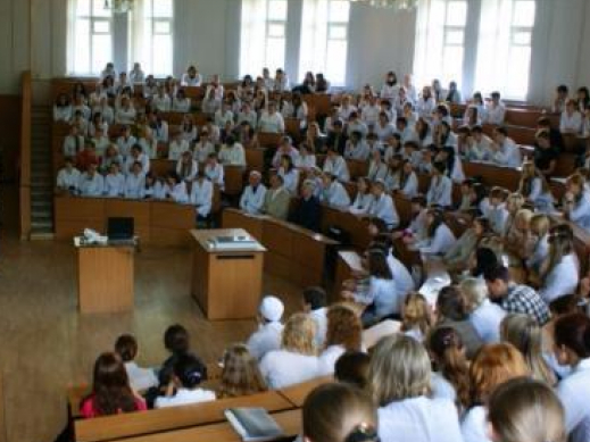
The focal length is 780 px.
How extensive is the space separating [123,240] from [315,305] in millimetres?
3897

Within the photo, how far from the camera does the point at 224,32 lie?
18.6m

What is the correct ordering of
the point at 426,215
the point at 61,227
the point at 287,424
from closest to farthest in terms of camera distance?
1. the point at 287,424
2. the point at 426,215
3. the point at 61,227

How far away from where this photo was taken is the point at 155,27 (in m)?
18.6

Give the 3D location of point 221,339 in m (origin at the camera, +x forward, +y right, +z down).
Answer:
(8.62, -0.82, 1.32)

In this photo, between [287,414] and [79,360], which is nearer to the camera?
[287,414]

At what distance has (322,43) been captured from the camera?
729 inches

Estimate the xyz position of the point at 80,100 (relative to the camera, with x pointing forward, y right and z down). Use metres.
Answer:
(15.60, -4.38, -2.46)

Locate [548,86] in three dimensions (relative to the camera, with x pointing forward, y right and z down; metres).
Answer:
(15.82, 5.03, -2.67)

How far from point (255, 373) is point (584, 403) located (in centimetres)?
181

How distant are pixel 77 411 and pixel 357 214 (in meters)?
6.77

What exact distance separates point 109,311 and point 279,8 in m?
11.3

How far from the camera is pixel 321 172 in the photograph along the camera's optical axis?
1191cm

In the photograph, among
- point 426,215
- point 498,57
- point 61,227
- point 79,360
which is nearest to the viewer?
point 79,360

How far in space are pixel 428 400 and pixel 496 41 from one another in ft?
48.1

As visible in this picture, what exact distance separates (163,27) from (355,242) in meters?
10.1

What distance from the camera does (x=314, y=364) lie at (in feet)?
15.7

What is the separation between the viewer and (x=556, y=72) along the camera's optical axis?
15628 millimetres

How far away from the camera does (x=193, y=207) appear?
12.4 metres

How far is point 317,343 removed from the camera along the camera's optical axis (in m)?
5.00

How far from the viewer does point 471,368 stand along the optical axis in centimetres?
360

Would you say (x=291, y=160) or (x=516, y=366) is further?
(x=291, y=160)

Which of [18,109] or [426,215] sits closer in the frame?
[426,215]
